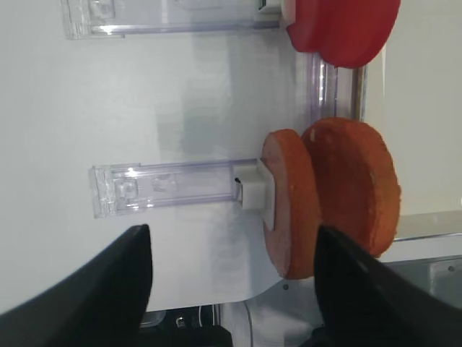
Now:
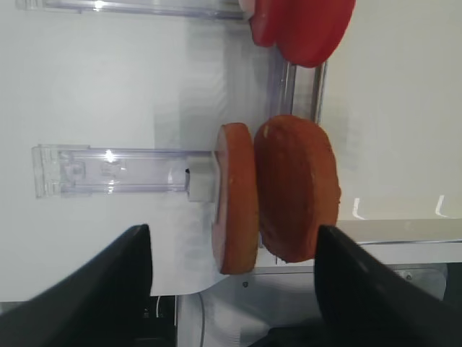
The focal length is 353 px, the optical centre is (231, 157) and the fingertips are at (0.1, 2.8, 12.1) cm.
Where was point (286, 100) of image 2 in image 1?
[326, 104]
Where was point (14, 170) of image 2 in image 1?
[72, 193]
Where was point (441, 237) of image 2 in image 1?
out of view
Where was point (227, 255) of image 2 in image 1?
[293, 260]
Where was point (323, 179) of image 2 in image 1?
[383, 178]
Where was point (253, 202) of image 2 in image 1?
[315, 206]
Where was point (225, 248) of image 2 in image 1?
[291, 253]
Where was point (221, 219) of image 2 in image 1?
[280, 225]
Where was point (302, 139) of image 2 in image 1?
[356, 140]
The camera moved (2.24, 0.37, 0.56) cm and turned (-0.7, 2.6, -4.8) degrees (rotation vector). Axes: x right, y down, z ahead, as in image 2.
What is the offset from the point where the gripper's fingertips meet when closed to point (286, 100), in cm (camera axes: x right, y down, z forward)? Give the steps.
In image 1: (326, 104)
Lens distortion: small
Corrected for the turn = (326, 104) rotated by (0.7, -2.6, 4.8) degrees = (313, 108)
Disparity in x = 313 − 286 = 27 px
Pixels from centre = 313 − 231 = 82 px
Depth = (focal length × move right − pixels from centre × move ahead) ÷ disparity = (353 × 2.24 − 82 × 0.56) ÷ 27 = (790.72 − 45.92) ÷ 27 = 744.8 ÷ 27 = 27.6 cm
Right of the camera = (x − centre x) × depth ÷ focal length = (286 − 231) × 27.6 ÷ 353 = 4.3 cm
Down from the camera = (y − centre y) × depth ÷ focal length = (100 − 157) × 27.6 ÷ 353 = -4.5 cm
From the fingertips = (right, down, depth) − fingertips = (4.3, -4.5, 27.6) − (0.1, 2.8, 12.1) = (4.2, -7.3, 15.5) cm
Between the fingers? no
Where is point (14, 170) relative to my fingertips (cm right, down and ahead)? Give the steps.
In image 1: (72, 193)
Lens distortion: small
Corrected for the turn = (72, 193) rotated by (0.7, -2.6, 4.8) degrees = (50, 175)
Disparity in x = 50 − 14 = 36 px
Pixels from centre = 50 − 231 = -181 px
Depth = (focal length × move right − pixels from centre × move ahead) ÷ disparity = (353 × 2.24 − (-181) × 0.56) ÷ 36 = (790.72 − (-101.36)) ÷ 36 = 892.08 ÷ 36 = 24.8 cm
Right of the camera = (x − centre x) × depth ÷ focal length = (14 − 231) × 24.8 ÷ 353 = -15.2 cm
Down from the camera = (y − centre y) × depth ÷ focal length = (170 − 157) × 24.8 ÷ 353 = 0.9 cm
From the fingertips = (right, down, depth) − fingertips = (-15.2, 0.9, 24.8) − (0.1, 2.8, 12.1) = (-15.3, -1.9, 12.7) cm
Between the fingers? no
